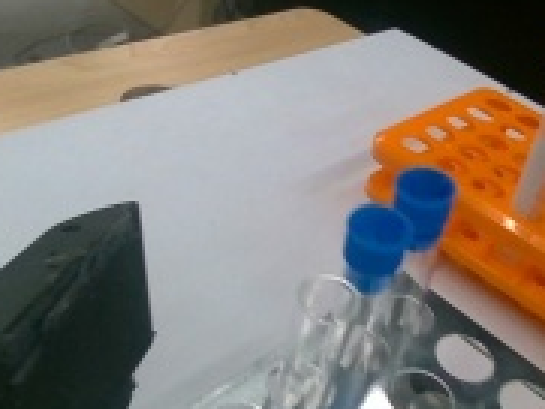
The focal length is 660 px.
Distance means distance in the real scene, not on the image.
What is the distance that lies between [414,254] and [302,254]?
0.512ft

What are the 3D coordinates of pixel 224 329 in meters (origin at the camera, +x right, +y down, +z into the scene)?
(-0.020, 0.054, 0.287)

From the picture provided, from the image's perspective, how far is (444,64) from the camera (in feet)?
1.795

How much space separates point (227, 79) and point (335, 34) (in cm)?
18.7

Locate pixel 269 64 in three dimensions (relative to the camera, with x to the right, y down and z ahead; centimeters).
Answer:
(-0.1, -10.5, 49.7)

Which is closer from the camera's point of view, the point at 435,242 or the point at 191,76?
the point at 435,242

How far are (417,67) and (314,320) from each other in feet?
1.392

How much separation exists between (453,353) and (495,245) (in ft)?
0.444

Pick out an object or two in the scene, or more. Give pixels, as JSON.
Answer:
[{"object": "clear uncapped tube", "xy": [317, 368]}]

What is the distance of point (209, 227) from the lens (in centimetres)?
34.0

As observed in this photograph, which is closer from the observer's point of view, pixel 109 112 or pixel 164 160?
pixel 164 160

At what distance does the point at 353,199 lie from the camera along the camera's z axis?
1.236 feet

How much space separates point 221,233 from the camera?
0.338 m

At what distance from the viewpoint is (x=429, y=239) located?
0.175 metres

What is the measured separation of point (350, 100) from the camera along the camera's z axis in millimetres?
471

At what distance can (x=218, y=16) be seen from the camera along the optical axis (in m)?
1.915

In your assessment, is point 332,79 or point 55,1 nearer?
point 332,79

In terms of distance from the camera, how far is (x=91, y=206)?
0.341 meters
